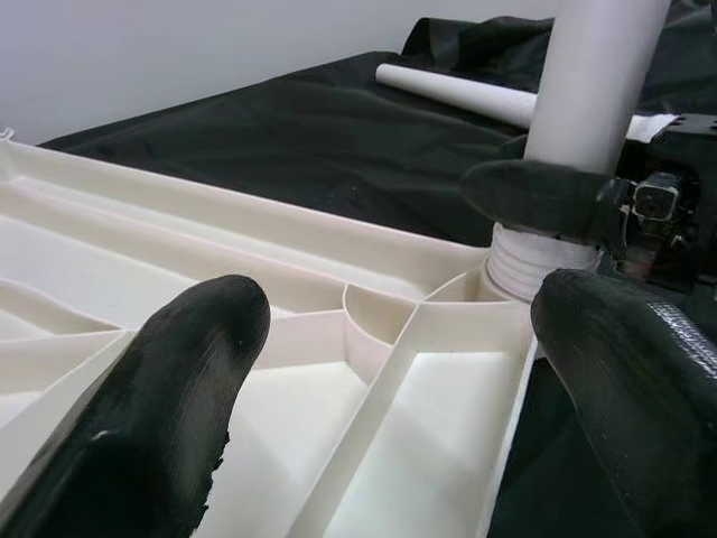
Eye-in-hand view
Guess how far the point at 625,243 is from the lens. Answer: 16.4 cm
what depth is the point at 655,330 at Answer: 6.8 cm
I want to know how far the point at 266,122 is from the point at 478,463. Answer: 40.3 cm
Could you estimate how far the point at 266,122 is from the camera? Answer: 46.1 cm
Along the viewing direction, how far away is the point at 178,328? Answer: 7.0 cm
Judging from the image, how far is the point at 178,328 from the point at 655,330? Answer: 7.3 cm
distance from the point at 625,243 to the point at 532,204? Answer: 3.6 cm
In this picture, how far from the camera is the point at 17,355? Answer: 17.8 cm
